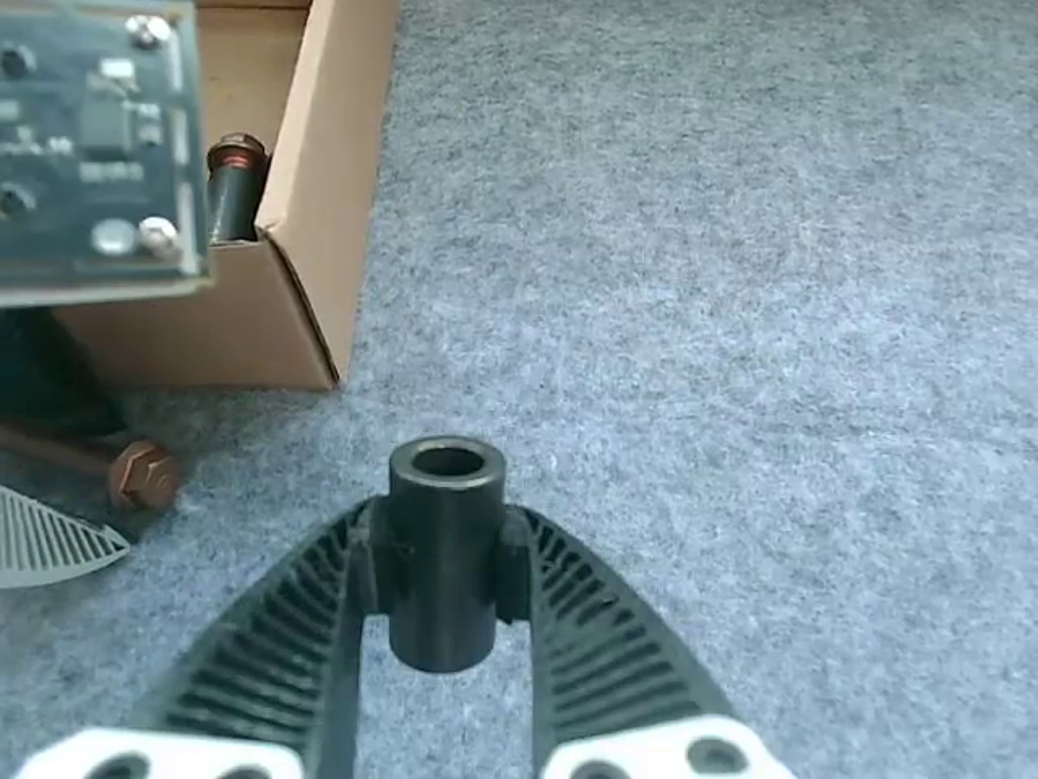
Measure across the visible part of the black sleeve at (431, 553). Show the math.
Real size ≈ 2.0 cm
Endpoints: (379, 551), (499, 557)
Apparent size = sqrt((499 - 379)^2 + (557 - 551)^2) = 120 px
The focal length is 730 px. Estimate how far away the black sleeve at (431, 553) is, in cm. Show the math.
Distance = focal length * real size / apparent size = 730 * 2.0 / 120 = 12.2 cm
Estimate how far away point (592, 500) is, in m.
0.189
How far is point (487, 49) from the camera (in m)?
0.283
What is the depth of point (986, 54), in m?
0.278
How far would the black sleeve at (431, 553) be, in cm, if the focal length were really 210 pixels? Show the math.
Distance = focal length * real size / apparent size = 210 * 2.0 / 120 = 3.5 cm
